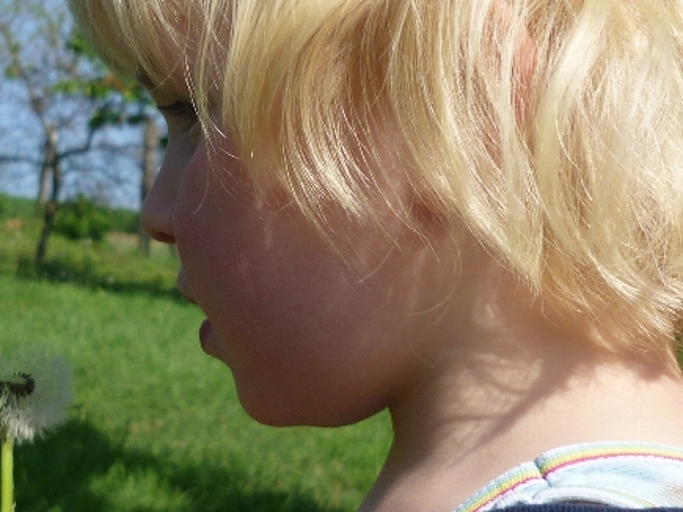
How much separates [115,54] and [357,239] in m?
0.32

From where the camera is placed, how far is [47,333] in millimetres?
7751

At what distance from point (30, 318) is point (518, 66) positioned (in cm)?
777

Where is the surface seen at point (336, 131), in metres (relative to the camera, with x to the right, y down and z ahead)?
(0.00, -0.10, 1.00)

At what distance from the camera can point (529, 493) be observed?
902mm

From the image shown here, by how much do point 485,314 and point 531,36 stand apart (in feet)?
0.72

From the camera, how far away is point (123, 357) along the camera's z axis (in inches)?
286

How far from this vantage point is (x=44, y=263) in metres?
12.9

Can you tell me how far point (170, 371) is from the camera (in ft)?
22.7

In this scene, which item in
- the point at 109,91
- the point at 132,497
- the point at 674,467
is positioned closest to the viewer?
the point at 674,467

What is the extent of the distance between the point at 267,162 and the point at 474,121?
0.17 metres

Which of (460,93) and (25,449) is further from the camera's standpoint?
(25,449)

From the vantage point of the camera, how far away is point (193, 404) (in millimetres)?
6156

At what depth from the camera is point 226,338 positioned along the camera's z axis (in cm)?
108

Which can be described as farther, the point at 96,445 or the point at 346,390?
the point at 96,445

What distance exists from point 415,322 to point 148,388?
216 inches

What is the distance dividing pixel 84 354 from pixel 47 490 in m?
3.25

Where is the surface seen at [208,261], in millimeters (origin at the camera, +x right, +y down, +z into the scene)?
(-113, 5, 1061)

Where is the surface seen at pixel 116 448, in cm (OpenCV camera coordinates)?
(-85, 73, 472)

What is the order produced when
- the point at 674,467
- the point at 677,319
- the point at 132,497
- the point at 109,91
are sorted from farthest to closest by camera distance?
the point at 109,91
the point at 132,497
the point at 677,319
the point at 674,467

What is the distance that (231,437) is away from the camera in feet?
18.1

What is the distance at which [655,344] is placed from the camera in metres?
1.04
